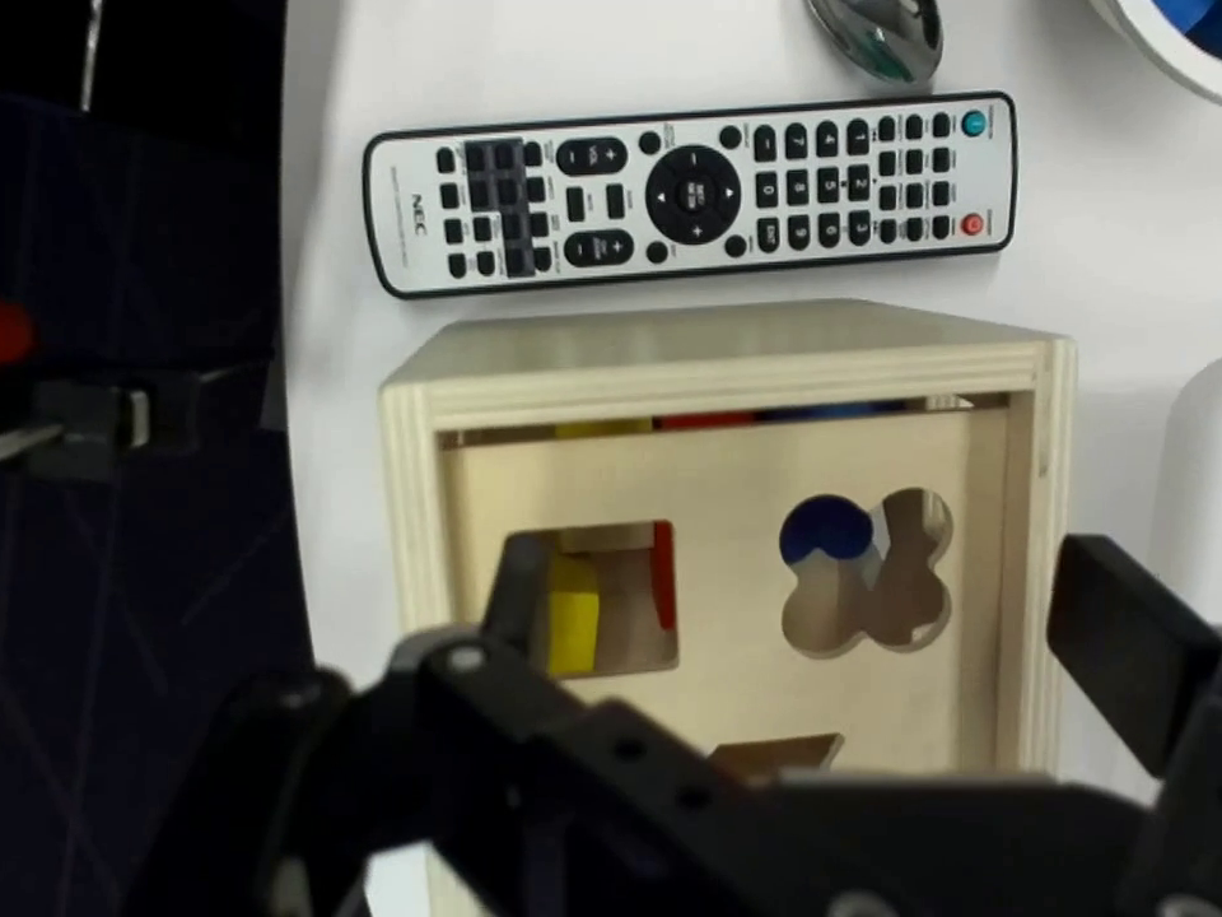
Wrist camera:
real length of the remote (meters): 0.202
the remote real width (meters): 0.047
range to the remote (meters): 0.282
